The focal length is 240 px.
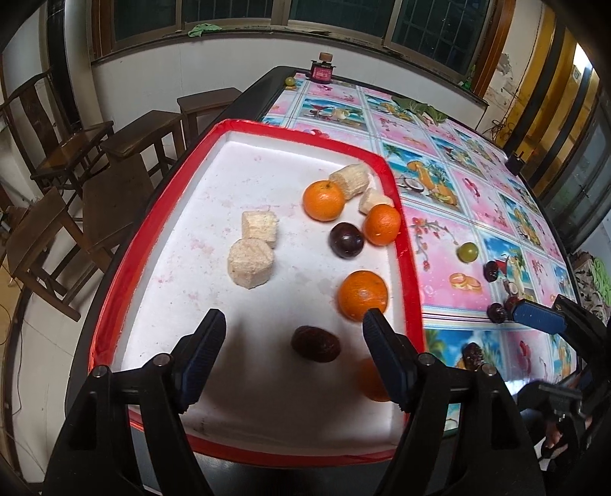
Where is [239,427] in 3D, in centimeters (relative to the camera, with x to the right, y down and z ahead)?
(-3.3, 10.9, 11.1)

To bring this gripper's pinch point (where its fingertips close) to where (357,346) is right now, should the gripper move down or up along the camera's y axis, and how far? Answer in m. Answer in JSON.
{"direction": "down", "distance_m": 0.034}

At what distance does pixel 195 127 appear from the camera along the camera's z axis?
105.5 cm

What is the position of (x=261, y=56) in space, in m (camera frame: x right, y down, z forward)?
(-0.185, -1.097, 0.987)

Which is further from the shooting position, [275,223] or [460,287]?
[460,287]

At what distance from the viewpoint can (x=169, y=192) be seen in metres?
0.171

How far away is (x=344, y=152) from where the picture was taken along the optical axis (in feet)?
0.862

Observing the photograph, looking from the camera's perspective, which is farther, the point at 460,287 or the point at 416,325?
the point at 460,287

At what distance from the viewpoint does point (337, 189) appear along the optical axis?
195 mm

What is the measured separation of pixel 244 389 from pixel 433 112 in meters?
0.738

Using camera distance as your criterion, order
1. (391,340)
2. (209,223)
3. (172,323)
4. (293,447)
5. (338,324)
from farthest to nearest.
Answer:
1. (209,223)
2. (338,324)
3. (172,323)
4. (293,447)
5. (391,340)

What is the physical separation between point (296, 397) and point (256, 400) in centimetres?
2.5

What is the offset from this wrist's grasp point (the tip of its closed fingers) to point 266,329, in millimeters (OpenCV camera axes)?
(-18, 18, 20)

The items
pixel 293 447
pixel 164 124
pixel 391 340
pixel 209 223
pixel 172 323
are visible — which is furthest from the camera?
pixel 164 124

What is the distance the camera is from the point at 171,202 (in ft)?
0.578

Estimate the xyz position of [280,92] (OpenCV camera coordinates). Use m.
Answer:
(-0.028, -0.345, 0.430)

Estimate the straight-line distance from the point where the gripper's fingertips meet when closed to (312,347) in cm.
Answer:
2.7

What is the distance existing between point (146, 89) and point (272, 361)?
5.866 feet

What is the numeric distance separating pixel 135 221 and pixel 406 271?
0.830ft

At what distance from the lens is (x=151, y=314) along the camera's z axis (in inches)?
5.49

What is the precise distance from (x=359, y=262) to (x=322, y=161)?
14.0 cm

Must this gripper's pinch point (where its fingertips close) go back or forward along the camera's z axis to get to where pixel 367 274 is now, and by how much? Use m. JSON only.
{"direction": "forward", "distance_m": 0.023}

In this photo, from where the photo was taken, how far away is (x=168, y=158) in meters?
1.168

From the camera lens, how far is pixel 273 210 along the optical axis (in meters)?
0.210

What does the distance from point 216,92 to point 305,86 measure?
96.1 cm

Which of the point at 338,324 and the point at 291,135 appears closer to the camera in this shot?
the point at 338,324

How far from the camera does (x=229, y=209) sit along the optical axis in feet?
0.665
